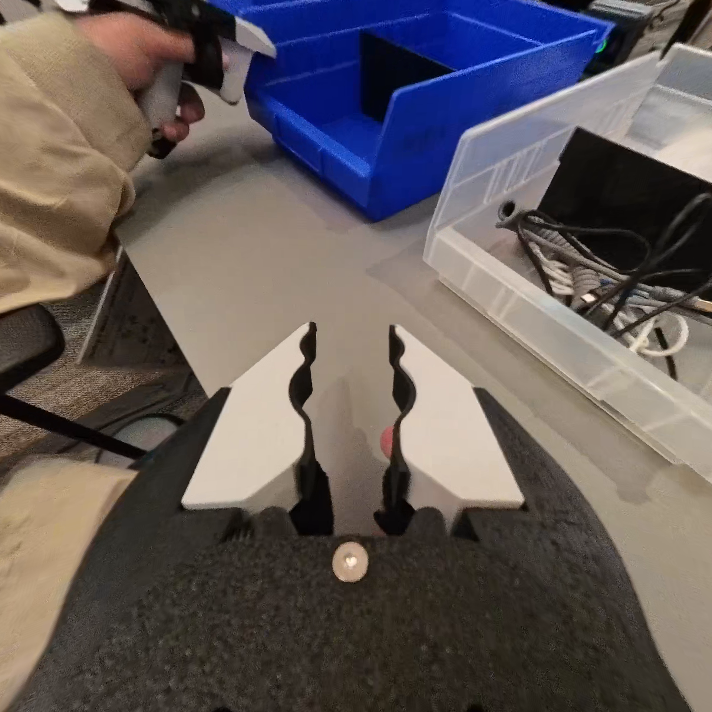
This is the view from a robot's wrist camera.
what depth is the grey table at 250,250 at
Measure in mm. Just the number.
259

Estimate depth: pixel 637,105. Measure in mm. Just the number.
278

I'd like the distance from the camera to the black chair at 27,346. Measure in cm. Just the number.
18.0

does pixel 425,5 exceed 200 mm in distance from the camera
Yes

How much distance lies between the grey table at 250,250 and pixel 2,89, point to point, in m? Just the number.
0.166

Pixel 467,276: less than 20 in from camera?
Yes

